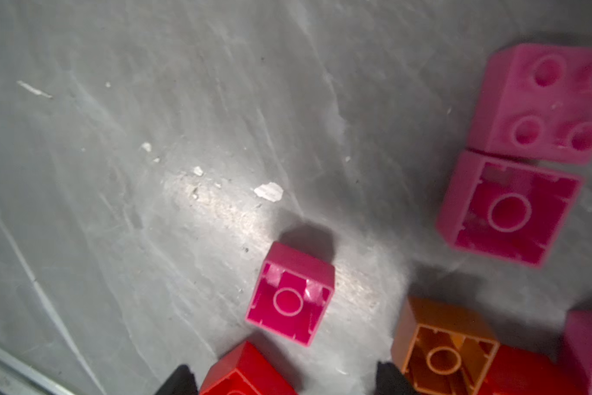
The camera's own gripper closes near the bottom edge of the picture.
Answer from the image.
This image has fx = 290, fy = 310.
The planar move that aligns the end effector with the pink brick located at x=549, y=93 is 8.2 centimeters right and 7.9 centimeters up.
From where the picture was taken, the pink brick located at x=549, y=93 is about 9.2 centimeters away.
